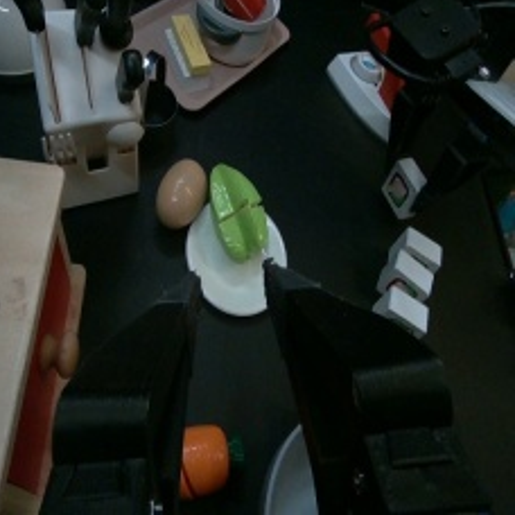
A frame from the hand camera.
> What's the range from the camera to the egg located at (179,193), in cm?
35.3 cm
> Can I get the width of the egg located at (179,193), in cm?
4.6 cm
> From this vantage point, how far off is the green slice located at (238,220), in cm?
35.6 cm
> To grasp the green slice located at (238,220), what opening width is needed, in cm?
5.0 cm
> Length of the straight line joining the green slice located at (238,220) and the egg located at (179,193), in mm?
62 mm
